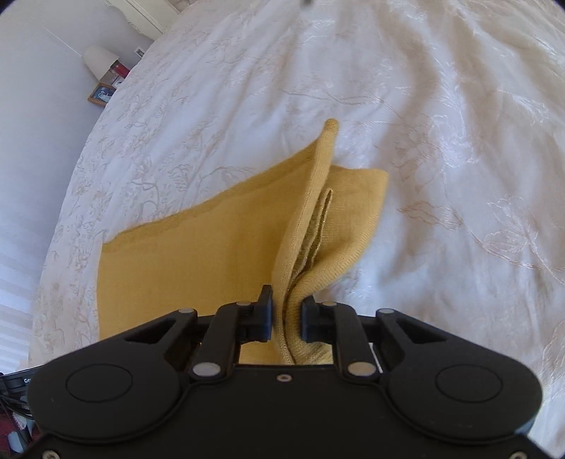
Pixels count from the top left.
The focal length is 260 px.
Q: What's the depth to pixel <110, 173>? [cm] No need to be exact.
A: 49 cm
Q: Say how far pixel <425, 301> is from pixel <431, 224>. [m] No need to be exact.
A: 0.05 m
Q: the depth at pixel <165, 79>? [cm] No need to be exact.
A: 55 cm
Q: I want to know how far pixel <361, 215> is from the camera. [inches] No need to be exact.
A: 5 in
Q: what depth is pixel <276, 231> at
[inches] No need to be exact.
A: 8 in
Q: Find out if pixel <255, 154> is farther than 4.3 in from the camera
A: yep
